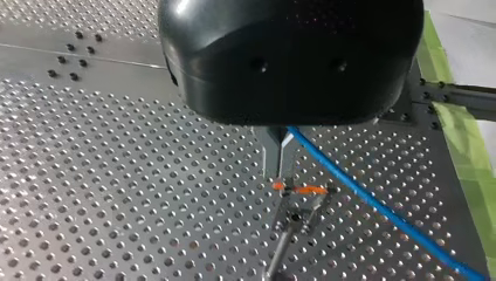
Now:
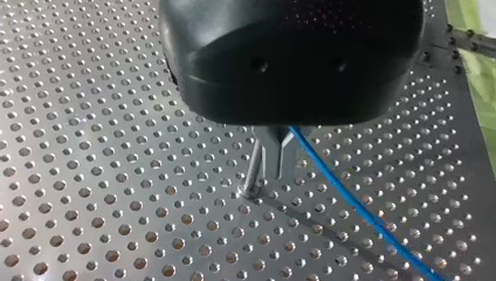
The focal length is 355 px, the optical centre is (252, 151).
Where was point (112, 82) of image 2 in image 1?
[141, 186]
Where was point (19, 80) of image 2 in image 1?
[60, 196]
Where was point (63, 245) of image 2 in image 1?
out of view
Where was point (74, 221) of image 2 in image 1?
out of view
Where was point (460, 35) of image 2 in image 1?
[433, 87]
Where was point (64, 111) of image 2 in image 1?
[106, 222]
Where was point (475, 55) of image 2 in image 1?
[448, 107]
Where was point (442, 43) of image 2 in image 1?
[418, 98]
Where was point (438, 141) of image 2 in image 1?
[425, 200]
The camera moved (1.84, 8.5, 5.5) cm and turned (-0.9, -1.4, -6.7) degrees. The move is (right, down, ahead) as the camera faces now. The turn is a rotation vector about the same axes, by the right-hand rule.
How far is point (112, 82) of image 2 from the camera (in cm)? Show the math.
Match in image 1: (141, 186)
Lens distortion: small
With the camera's turn undone = (141, 186) rotated by (0.9, 1.4, 6.7) degrees = (148, 168)
Disparity in y = 168 - 82 = 86 px
Pixels from centre = 168 - 151 = 17 px
Depth = (focal length × move down - pixels from centre × move ahead) / disparity = (355 × 8.5 - 17 × 5.5) / 86 = (3017.5 - 93.5) / 86 = 2924 / 86 = 34.0 cm
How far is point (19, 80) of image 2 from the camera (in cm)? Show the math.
Match in image 1: (60, 196)
Lens distortion: small
With the camera's turn undone = (60, 196) rotated by (0.9, 1.4, 6.7) degrees = (68, 168)
Disparity in y = 168 - 80 = 88 px
Pixels from centre = 168 - 151 = 17 px
Depth = (focal length × move down - pixels from centre × move ahead) / disparity = (355 × 8.5 - 17 × 5.5) / 88 = (3017.5 - 93.5) / 88 = 2924 / 88 = 33.2 cm
